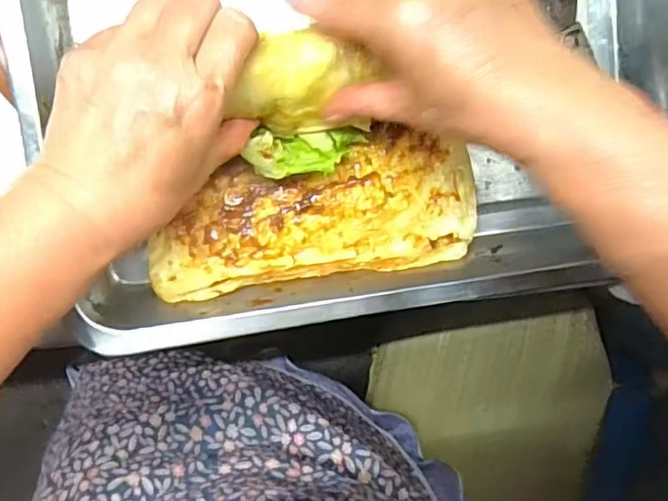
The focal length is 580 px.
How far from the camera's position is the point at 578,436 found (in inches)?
34.93

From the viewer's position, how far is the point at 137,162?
25.0cm

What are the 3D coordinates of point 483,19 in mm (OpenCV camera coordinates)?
(64, -99, 248)

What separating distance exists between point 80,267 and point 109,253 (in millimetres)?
14

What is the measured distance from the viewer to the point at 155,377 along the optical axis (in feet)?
1.957

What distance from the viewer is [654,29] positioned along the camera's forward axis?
0.373 metres

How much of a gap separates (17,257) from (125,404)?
1.219ft

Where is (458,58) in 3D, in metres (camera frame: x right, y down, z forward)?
(0.053, -0.082, 0.247)

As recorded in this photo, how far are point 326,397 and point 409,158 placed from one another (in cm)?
42.6

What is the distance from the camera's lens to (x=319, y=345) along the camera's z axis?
3.699ft

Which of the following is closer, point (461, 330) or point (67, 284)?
point (67, 284)

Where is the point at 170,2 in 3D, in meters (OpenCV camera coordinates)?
(-0.075, -0.113, 0.256)

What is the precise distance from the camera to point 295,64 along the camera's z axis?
0.983ft

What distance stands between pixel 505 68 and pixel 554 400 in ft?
2.445

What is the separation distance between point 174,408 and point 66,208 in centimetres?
35.6

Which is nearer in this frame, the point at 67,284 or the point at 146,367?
the point at 67,284

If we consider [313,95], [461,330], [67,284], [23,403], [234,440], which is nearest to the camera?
[67,284]

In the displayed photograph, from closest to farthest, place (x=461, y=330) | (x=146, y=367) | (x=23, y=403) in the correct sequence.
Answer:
1. (x=146, y=367)
2. (x=461, y=330)
3. (x=23, y=403)

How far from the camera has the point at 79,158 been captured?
246 millimetres

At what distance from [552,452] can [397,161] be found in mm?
698

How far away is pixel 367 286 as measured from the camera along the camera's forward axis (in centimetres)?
34.3

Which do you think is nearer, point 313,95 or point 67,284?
point 67,284

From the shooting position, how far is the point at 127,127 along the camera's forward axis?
24.5 cm
